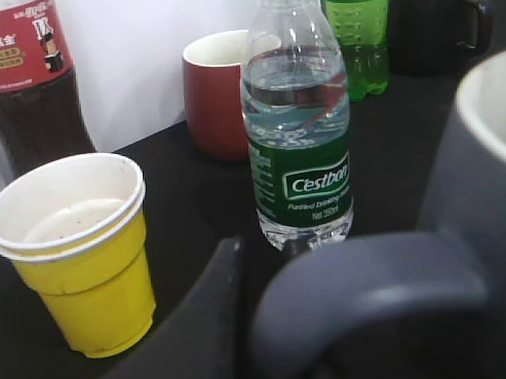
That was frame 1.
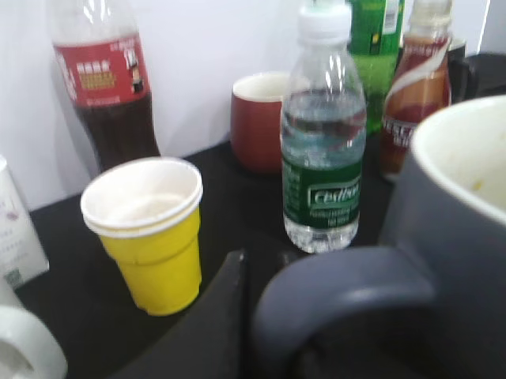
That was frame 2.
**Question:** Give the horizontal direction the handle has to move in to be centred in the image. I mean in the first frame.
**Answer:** left

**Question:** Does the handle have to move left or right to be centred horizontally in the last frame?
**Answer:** right

